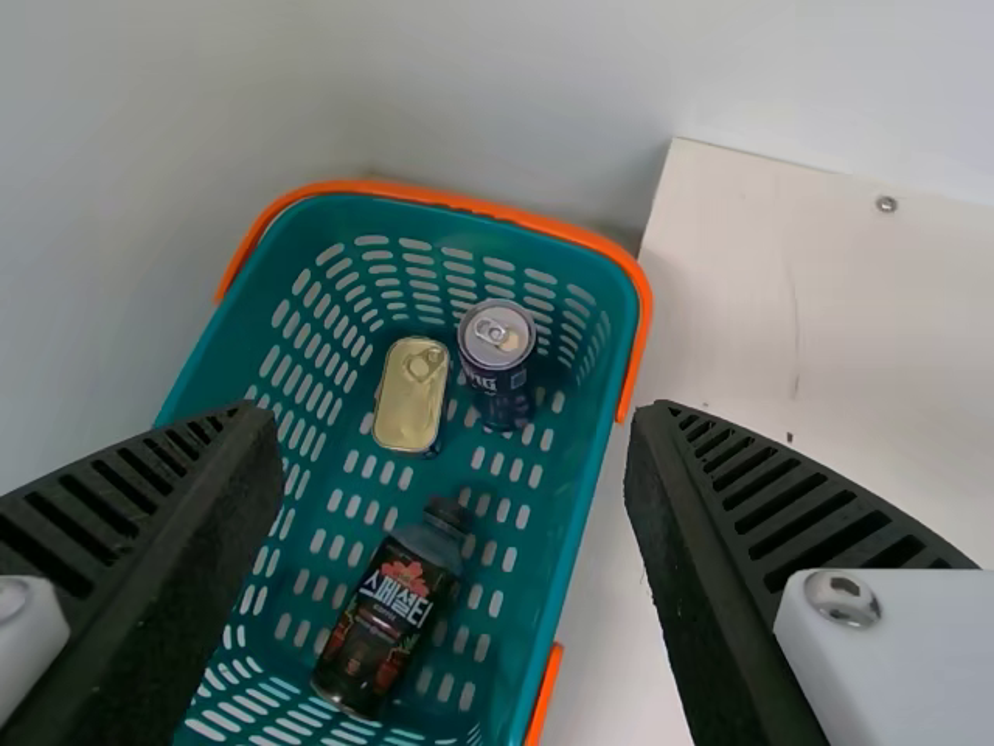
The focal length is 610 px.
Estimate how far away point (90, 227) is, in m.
0.413
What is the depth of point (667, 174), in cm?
48.1
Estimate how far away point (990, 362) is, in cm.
40.9
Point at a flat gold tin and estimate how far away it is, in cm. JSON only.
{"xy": [410, 395], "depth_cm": 51.8}
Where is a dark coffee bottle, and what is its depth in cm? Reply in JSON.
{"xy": [382, 619], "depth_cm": 43.6}
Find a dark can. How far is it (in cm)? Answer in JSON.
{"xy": [497, 366], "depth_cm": 41.5}
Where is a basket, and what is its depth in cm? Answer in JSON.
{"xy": [592, 467], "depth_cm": 33.1}
